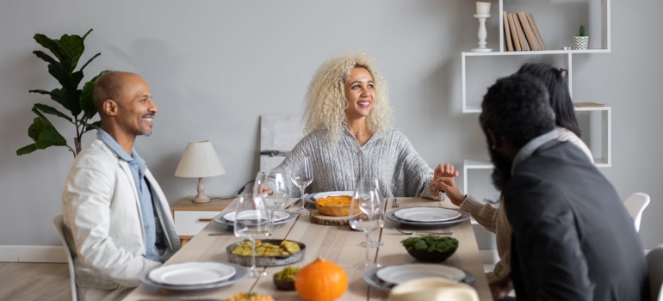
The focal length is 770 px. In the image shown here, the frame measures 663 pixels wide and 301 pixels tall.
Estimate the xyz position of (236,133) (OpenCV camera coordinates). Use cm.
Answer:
(-62, -11, 498)

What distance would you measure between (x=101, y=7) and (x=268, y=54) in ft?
3.79

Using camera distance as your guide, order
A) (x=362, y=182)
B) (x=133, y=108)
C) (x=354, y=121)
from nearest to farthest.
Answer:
1. (x=362, y=182)
2. (x=133, y=108)
3. (x=354, y=121)

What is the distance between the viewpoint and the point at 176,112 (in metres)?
5.01

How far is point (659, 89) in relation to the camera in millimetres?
4629

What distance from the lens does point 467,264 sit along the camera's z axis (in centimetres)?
212

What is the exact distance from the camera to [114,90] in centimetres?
274

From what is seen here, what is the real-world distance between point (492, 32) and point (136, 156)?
2.63m

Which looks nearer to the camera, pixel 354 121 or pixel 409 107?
pixel 354 121

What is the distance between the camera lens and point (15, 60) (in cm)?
512

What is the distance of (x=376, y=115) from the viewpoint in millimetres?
3652

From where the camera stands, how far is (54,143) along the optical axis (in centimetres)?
475

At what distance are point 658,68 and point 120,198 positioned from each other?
343 cm

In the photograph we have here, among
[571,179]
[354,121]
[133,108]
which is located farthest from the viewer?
[354,121]

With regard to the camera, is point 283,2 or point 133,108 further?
point 283,2

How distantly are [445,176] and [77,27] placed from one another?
121 inches

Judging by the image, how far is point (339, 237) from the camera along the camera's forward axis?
2486mm

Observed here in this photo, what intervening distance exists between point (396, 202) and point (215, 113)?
2.20 metres

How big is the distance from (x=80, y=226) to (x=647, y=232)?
365cm

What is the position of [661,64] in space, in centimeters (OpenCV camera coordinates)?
(199, -52, 461)

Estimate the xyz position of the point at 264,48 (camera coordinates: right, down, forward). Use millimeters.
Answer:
(-426, -651, 4887)

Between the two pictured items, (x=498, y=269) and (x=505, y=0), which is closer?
(x=498, y=269)

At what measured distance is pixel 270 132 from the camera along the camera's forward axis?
193 inches
